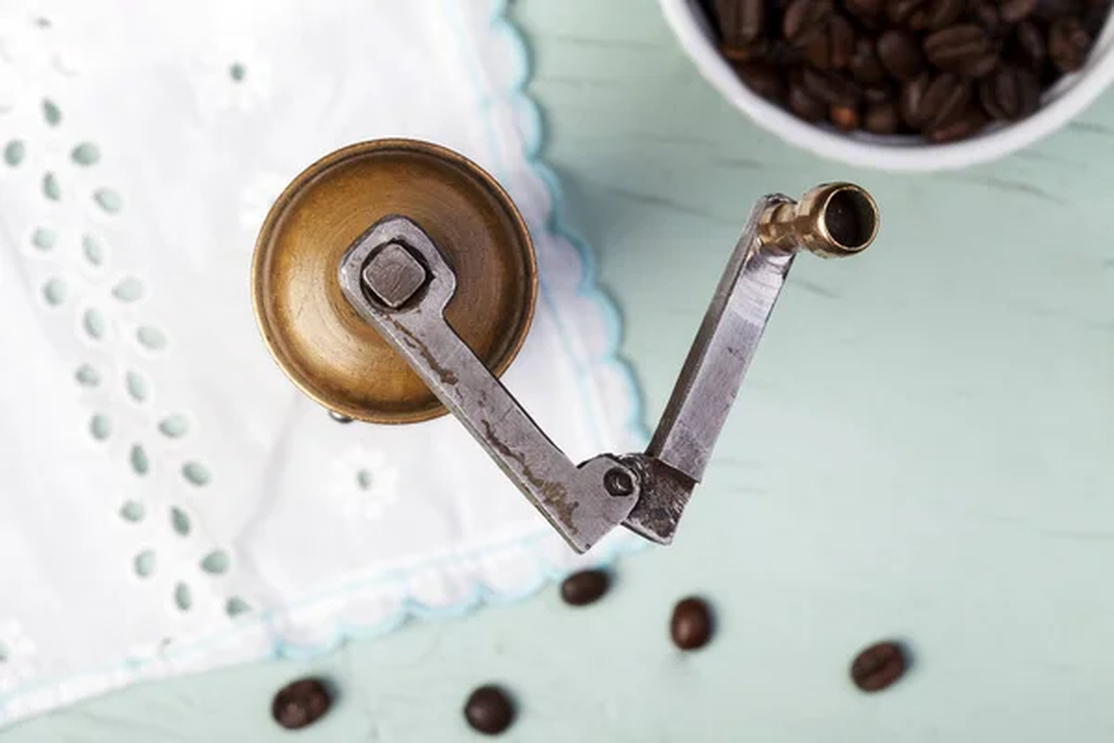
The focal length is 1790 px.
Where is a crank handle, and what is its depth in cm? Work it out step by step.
Location: (695, 404)
Edges: (427, 385), (873, 236)
Apparent size = √((873 - 427)² + (385 - 236)²) = 470 px
True size ≈ 7.9 cm
Depth = focal length × true size / apparent size = 1790 × 7.9 / 470 = 30.1 cm
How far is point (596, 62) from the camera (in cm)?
40.0
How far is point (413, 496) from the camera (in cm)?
41.0
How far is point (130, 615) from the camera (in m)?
0.413
